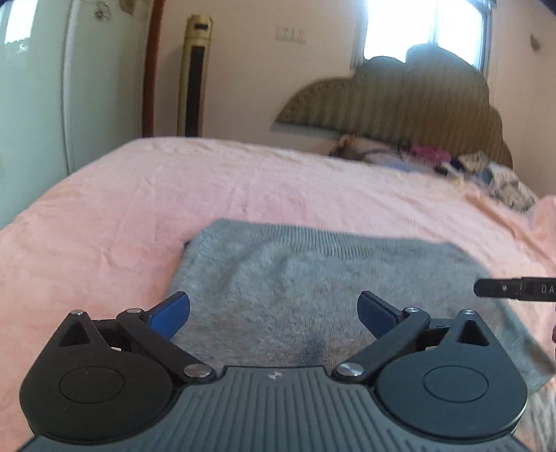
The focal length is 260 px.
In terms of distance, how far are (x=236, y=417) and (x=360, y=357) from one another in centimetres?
3.8

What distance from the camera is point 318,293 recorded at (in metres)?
0.22

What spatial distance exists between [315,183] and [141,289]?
0.38 metres

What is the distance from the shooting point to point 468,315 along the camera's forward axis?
7.5 centimetres

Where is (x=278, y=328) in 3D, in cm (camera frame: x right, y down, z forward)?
(0.3, 7.1, 18.2)

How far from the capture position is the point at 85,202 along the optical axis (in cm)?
31.3

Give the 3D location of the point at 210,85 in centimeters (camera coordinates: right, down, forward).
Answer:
(-33.3, -76.0, 118.2)

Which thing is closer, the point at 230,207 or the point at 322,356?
the point at 322,356

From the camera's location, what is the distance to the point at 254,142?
1.38m

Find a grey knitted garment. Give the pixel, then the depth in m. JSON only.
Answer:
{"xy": [312, 278], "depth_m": 0.234}

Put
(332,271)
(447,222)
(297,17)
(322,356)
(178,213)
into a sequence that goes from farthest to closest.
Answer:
(297,17) → (447,222) → (178,213) → (332,271) → (322,356)

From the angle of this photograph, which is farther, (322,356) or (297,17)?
(297,17)

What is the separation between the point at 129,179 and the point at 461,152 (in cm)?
192.5

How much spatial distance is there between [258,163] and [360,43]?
118.1 cm

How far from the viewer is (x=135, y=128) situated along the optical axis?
1.18 m

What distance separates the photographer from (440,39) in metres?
1.06

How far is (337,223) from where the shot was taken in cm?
37.0

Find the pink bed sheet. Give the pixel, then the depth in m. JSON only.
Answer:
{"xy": [121, 216], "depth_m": 0.300}

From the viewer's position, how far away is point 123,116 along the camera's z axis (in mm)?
1023
